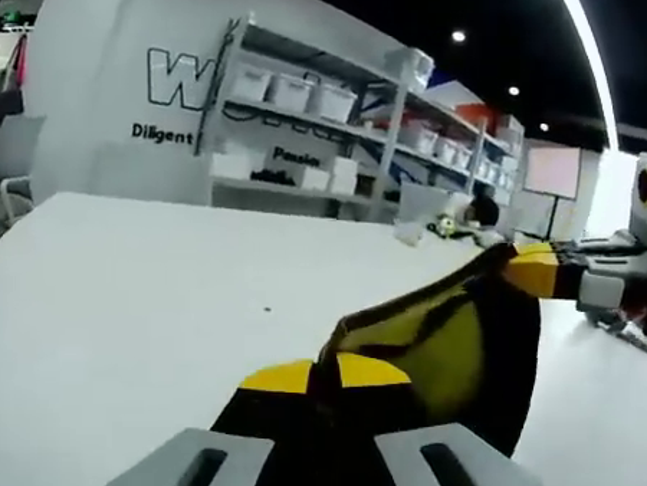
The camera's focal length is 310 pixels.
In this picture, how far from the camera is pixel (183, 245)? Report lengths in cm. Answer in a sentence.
Along the camera's viewing axis, pixel (183, 245) is 40.4 centimeters out.

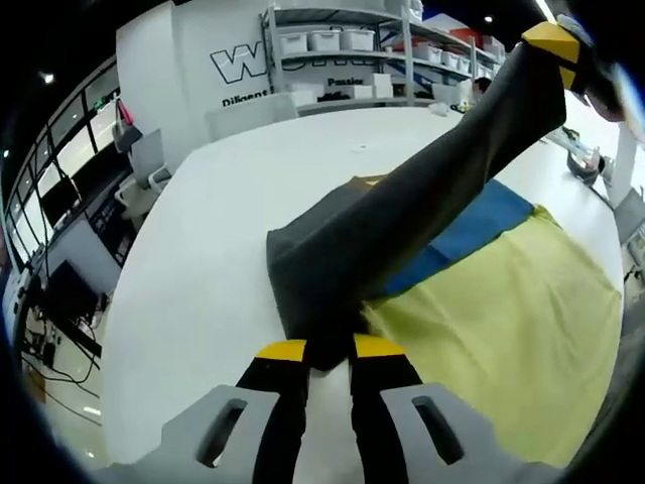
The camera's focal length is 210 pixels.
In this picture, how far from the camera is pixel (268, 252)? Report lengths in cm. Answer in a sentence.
Along the camera's viewing axis, pixel (268, 252) is 19.8 centimeters out.

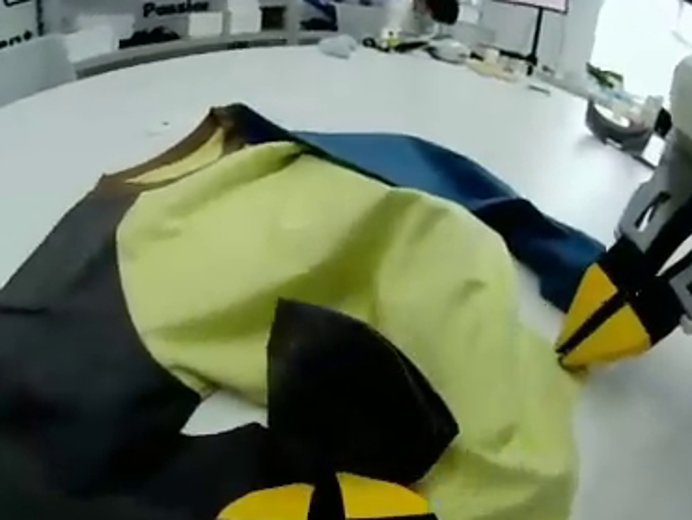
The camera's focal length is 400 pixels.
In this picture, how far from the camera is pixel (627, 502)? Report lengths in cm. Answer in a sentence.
Along the camera's viewing axis, pixel (627, 502) is 12.6 centimeters out.

